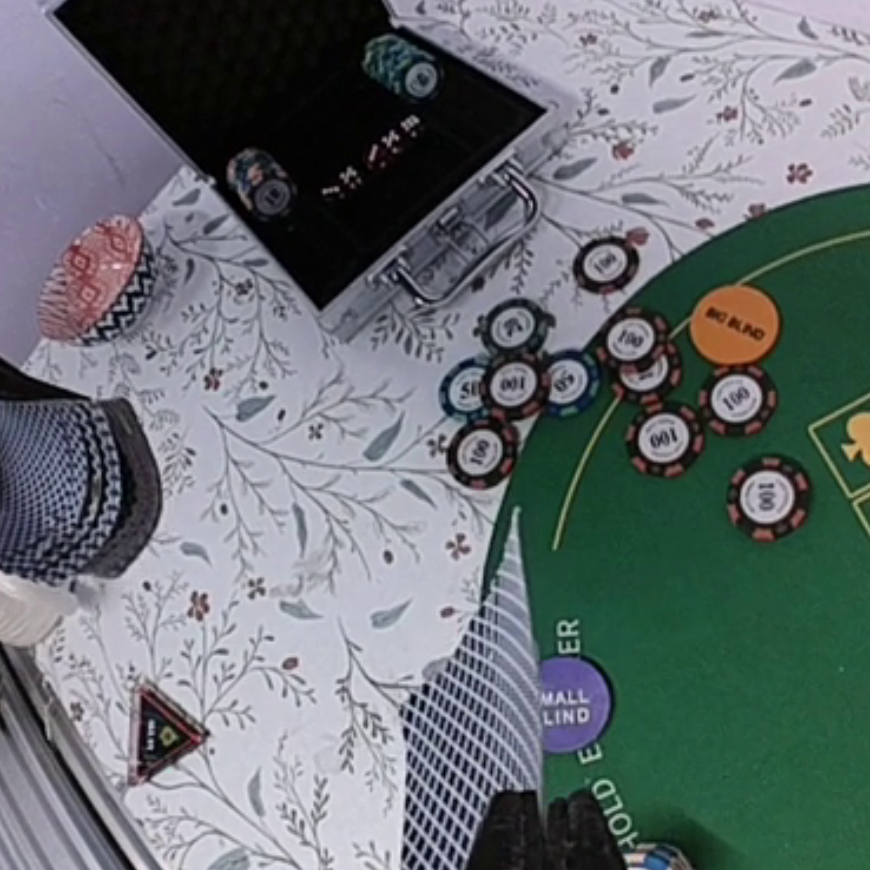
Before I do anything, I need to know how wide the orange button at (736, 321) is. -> 4.9 centimetres
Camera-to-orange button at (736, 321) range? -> 42.1 centimetres
